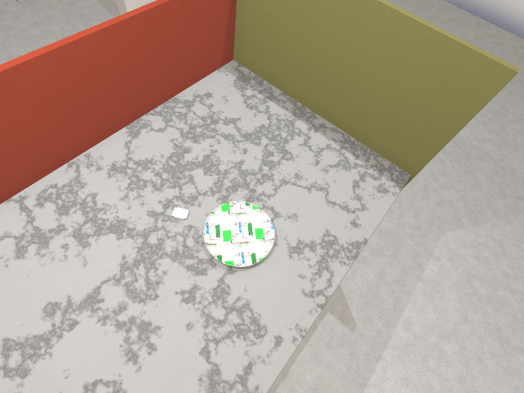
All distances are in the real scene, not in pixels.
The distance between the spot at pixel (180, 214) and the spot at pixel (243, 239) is 18.9 centimeters.
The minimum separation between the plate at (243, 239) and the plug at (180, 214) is 5.8 centimeters.
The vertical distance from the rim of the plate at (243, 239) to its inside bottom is 1.4 centimeters.
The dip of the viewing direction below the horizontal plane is 58 degrees.
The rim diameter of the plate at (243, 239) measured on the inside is 19.3 centimeters.
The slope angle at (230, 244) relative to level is 0 degrees.
